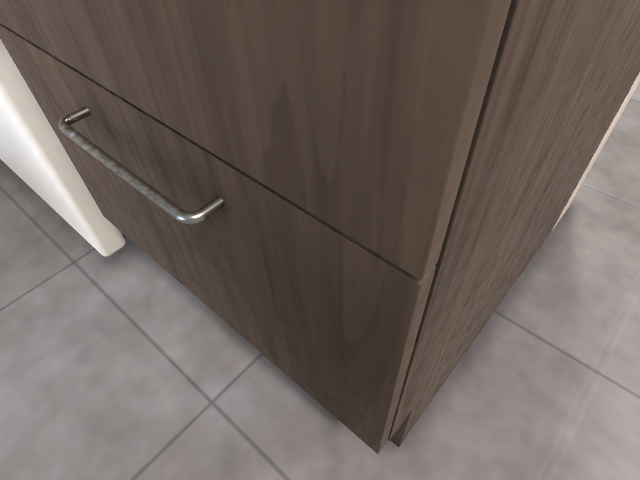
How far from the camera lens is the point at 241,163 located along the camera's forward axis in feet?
0.99

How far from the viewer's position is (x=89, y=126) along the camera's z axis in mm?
496

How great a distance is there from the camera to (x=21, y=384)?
0.74 metres

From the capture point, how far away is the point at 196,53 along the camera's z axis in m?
0.26

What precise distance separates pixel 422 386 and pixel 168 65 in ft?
1.35

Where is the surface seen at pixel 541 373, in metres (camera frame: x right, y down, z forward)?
(0.368, 0.222, 0.722)

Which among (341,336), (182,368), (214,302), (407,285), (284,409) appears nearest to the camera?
(407,285)

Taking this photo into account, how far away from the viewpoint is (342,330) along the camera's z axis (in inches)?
14.00

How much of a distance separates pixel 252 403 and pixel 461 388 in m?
0.34

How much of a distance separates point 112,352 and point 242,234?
1.755ft

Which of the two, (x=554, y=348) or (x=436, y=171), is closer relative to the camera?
(x=436, y=171)

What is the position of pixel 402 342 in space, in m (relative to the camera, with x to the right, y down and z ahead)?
(0.057, 0.071, 0.299)

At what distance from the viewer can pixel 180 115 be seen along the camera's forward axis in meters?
0.32

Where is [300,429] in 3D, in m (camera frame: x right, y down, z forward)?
(-0.030, 0.295, 0.675)

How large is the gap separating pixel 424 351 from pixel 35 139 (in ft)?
2.08

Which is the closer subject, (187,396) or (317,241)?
(317,241)

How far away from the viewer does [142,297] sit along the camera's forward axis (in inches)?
33.31

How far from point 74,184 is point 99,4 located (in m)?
0.50

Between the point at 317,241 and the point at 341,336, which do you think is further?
the point at 341,336

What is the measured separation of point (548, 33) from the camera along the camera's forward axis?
0.19 meters

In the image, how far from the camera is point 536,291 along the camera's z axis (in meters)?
0.83

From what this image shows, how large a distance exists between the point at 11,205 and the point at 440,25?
1.17 metres

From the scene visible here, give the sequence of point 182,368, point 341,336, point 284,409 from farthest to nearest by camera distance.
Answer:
point 182,368
point 284,409
point 341,336
